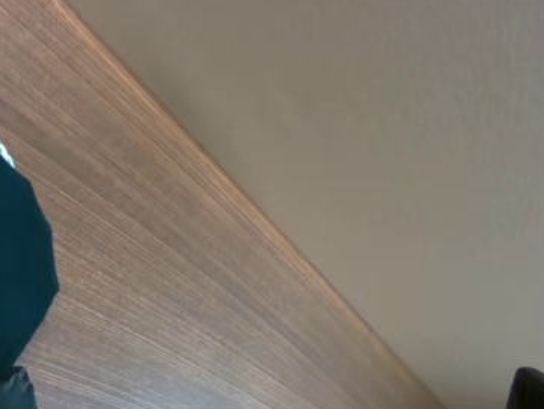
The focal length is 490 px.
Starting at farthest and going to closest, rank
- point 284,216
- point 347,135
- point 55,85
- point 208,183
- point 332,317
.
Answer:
point 332,317 > point 284,216 > point 208,183 > point 347,135 > point 55,85

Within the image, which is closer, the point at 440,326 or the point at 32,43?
the point at 32,43

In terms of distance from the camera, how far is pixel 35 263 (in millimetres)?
224

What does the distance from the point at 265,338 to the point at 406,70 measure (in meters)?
0.281

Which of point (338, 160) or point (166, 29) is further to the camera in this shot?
point (338, 160)

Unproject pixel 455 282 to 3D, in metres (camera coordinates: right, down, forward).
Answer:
(0.191, 0.082, 0.505)

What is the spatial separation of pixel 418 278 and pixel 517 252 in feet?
0.368

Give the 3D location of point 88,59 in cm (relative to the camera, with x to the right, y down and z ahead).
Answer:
(-13.3, -10.4, 35.5)

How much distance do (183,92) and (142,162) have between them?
0.063 meters

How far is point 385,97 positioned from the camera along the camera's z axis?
1.107 feet

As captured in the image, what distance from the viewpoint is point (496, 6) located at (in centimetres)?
26.6

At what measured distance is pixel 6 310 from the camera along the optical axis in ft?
0.692

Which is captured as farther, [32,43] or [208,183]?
[208,183]

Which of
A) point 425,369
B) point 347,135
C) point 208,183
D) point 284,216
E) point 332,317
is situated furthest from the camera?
point 425,369

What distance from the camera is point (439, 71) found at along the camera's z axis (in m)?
0.309

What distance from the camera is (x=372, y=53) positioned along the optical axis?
1.024ft

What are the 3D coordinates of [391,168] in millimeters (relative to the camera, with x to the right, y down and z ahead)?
(95, -29, 393)

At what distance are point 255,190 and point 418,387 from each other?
1.589 ft

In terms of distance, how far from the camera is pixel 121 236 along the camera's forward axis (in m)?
0.355

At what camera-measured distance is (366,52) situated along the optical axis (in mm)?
313

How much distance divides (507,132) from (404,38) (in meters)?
0.101

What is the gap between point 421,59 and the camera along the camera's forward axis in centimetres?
30.6

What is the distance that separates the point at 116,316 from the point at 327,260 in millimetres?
261
